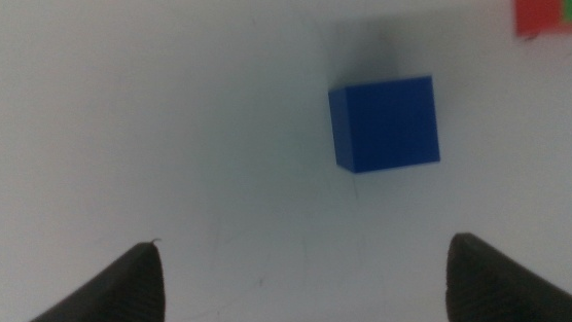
Q1. Which is farther away in this picture, the point at (127, 222) or the point at (381, 166)?
A1. point at (127, 222)

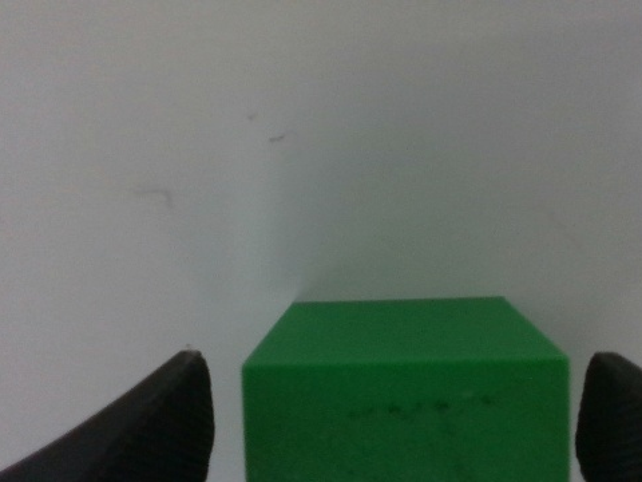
Q2. Which is farther away in this picture, the point at (381, 330) or the point at (232, 110)?
A2. point at (232, 110)

